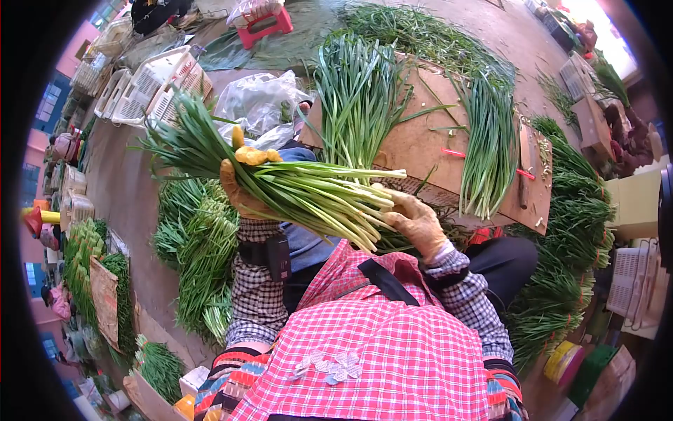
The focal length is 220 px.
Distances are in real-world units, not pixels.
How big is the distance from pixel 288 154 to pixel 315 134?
0.082 metres

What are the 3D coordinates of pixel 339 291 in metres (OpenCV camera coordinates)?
(-0.014, 0.122, 0.351)

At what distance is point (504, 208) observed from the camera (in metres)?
0.465

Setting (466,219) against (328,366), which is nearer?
(328,366)

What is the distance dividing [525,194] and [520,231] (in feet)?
1.734

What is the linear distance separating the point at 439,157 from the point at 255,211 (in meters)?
0.420

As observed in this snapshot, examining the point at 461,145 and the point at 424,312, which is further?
the point at 461,145

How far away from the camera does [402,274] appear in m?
0.381

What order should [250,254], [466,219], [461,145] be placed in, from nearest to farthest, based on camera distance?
1. [250,254]
2. [461,145]
3. [466,219]

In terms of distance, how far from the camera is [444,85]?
488 mm

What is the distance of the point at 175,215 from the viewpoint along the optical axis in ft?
2.265

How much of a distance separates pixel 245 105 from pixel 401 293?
3.679ft

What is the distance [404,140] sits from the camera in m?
0.474

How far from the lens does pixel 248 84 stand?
768 mm

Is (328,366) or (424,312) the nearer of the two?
(328,366)

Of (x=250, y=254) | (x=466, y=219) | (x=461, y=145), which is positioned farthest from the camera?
(x=466, y=219)

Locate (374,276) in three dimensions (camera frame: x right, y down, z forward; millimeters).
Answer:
(45, 96, 350)

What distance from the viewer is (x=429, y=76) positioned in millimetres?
490

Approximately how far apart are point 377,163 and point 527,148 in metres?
0.496

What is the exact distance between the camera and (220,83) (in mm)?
920

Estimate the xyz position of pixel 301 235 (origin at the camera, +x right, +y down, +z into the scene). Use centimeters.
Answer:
(-8.9, 3.2, 41.6)

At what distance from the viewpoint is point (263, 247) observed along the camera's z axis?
31.3cm

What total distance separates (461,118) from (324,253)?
1.609 feet
